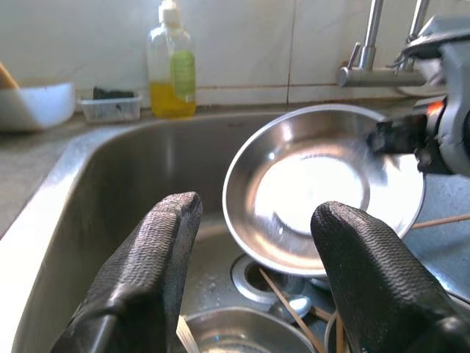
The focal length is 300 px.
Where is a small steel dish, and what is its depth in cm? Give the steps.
Position in the image: (232, 330)
Edge pixels: (190, 330), (296, 330)
Apparent size = 296 - 190 = 106 px
Physical size ≈ 11.9 cm
Distance from the camera = focal length × physical size / apparent size = 300 × 11.9 / 106 = 33.7 cm
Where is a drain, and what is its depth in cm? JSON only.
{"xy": [248, 281], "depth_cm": 44.0}
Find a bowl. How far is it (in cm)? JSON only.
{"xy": [42, 103], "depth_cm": 36.6}
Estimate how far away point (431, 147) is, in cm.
21.9
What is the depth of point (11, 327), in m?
0.122
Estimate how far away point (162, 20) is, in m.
0.420
